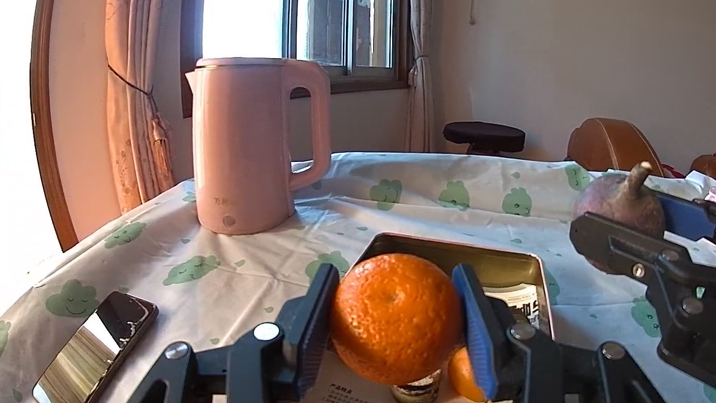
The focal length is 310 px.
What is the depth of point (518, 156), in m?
2.477
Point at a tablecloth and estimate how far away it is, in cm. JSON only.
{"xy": [281, 246], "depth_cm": 33.7}
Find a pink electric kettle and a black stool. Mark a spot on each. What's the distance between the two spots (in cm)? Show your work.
Pink electric kettle: pixel (255, 144), depth ≈ 34.5 cm
Black stool: pixel (484, 137), depth ≈ 204.3 cm
Gap in the image plane ≈ 82.9 cm
Depth gap = 204.3 - 34.5 = 169.8 cm
Distance = √(gap in the image plane² + depth gap²) = √(82.9² + 169.8²) = 189.0 cm
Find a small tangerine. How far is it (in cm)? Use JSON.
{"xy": [463, 375], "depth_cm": 16.3}
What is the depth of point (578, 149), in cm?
174.2
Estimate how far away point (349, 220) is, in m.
0.402
